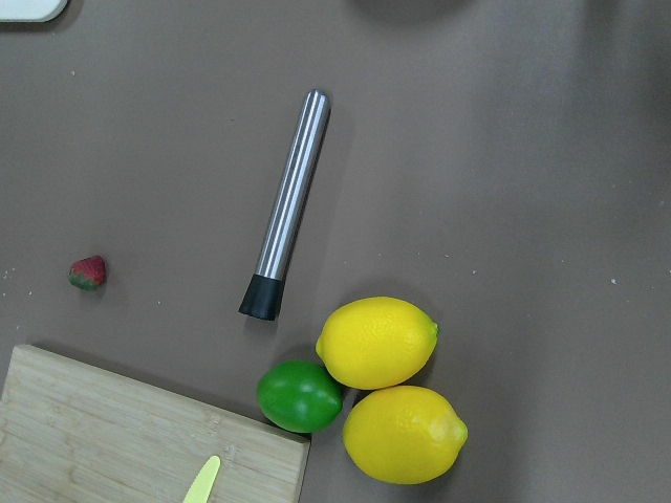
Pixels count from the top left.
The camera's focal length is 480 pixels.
- How far away from the viewer does pixel x=634, y=365 sit?
- approximately 34.2 cm
- how far is pixel x=216, y=350 from pixel x=634, y=365 in real life
- approximately 33.6 cm
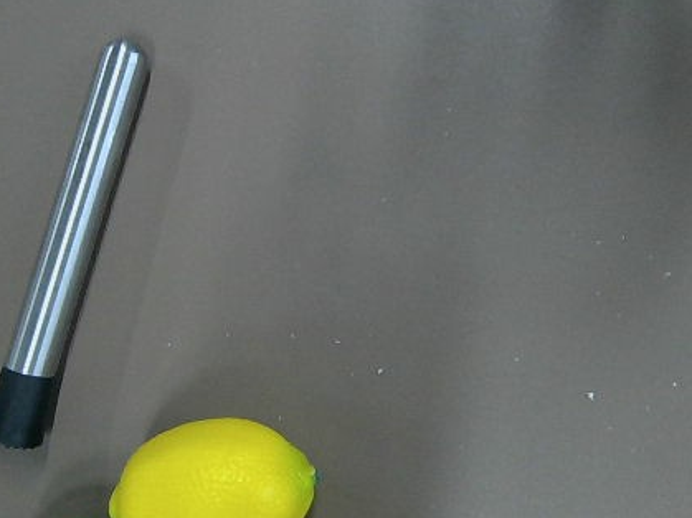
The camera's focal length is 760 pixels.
- How far away from the viewer does pixel x=225, y=154 sit?
- approximately 38.6 cm
- how far is pixel x=580, y=220 from pixel x=511, y=9 in real life
- approximately 10.9 cm
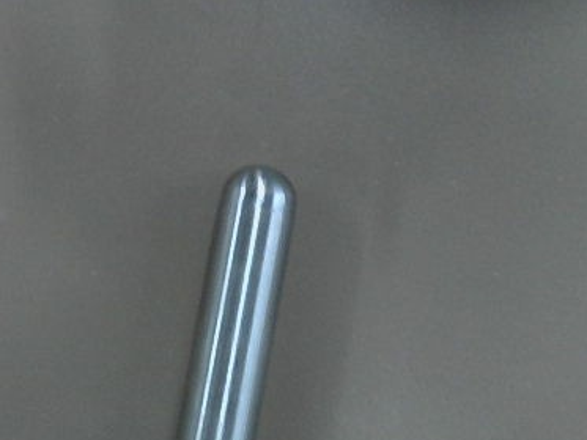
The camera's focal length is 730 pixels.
- How far away from the viewer does pixel x=161, y=302 sit?
- approximately 24.8 cm
- how far is pixel x=518, y=293 from pixel x=98, y=280 in real life
- approximately 14.2 cm
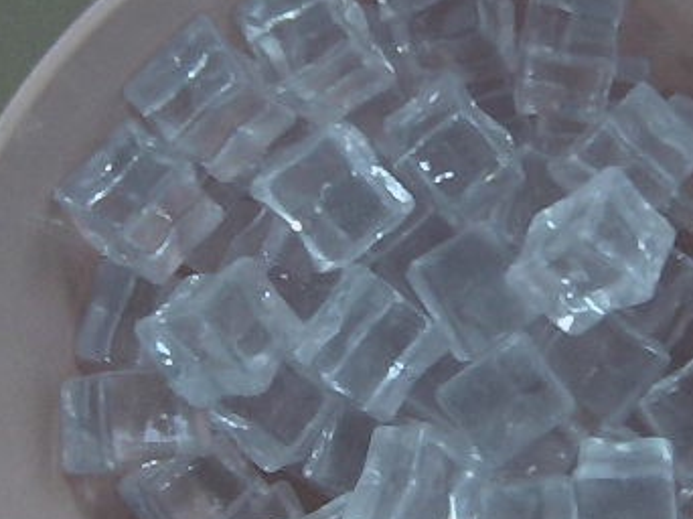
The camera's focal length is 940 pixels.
- How far away from the viewer does pixel x=444, y=9 sit?
- approximately 19.4 cm
- how far is pixel x=582, y=73 from pixel x=39, y=442 in real life
- approximately 13.5 cm
